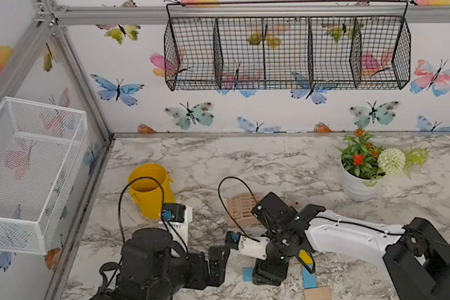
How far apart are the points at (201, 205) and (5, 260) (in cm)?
44.0
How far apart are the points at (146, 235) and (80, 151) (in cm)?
29.8
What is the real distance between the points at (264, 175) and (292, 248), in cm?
42.9
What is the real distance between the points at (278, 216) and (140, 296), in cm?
30.8
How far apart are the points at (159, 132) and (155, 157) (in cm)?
12.4
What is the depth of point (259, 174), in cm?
114.2
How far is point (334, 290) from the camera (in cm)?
92.6
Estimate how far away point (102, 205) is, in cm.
107.8
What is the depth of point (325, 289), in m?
0.917
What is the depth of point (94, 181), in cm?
118.6
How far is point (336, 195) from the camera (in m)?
1.092
